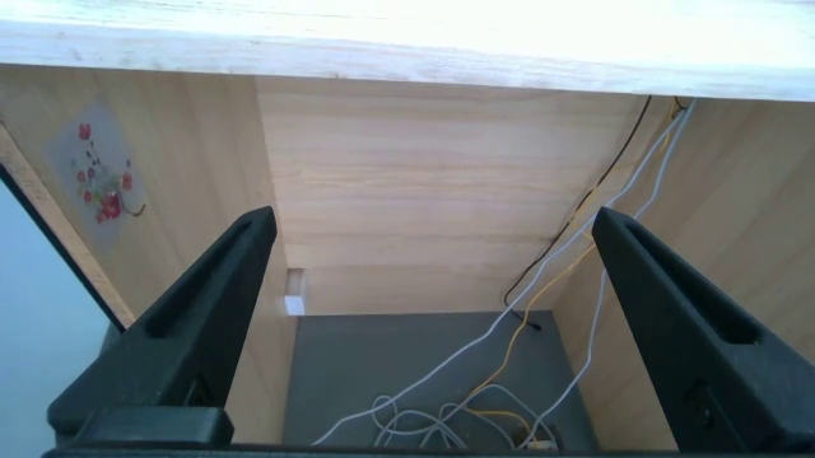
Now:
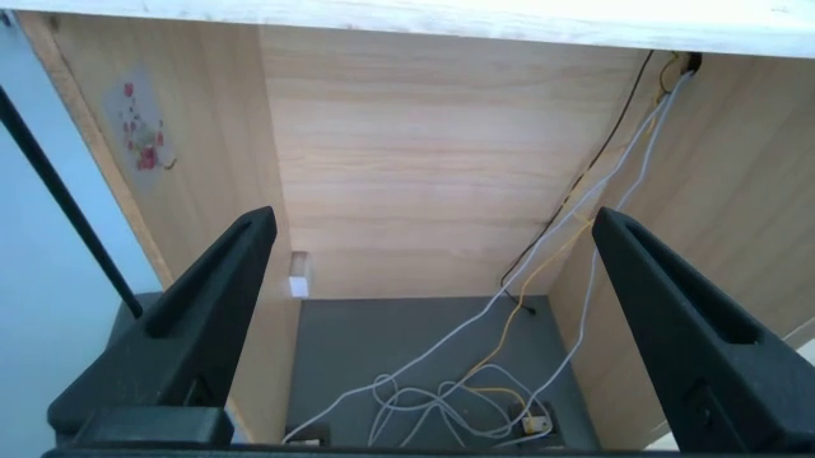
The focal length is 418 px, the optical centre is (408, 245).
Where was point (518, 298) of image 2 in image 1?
[523, 315]
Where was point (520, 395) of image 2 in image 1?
[524, 418]
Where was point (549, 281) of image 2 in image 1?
[555, 297]
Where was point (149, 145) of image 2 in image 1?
[113, 192]
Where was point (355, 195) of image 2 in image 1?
[353, 212]
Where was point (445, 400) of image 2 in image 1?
[446, 423]
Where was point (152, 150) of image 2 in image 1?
[116, 197]
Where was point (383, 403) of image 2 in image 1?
[383, 427]
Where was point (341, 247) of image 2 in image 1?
[339, 264]
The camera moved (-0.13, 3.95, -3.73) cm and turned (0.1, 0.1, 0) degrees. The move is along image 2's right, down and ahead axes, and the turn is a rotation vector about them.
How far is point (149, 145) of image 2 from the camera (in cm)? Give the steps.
In image 1: (113, 192)
Lens distortion: small
With the camera's turn undone = (113, 192) rotated by (-0.1, -0.1, 0) degrees = (112, 193)
Parallax in y = 193 - 145 = 48 px
Pixels from centre = 193 - 245 = -52 px
Depth = (focal length × move down - pixels from centre × move ahead) / parallax = (418 × 3.95 - (-52) × (-3.73)) / 48 = (1651.1 - 193.96) / 48 = 1457.14 / 48 = 30.4 cm
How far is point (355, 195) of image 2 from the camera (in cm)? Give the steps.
In image 1: (353, 212)
Lens distortion: small
With the camera's turn undone = (353, 212) rotated by (-0.1, -0.1, 0) degrees = (352, 213)
Parallax in y = 213 - 195 = 18 px
Pixels from centre = 213 - 245 = -32 px
Depth = (focal length × move down - pixels from centre × move ahead) / parallax = (418 × 3.95 - (-32) × (-3.73)) / 18 = (1651.1 - 119.36) / 18 = 1531.74 / 18 = 85.1 cm
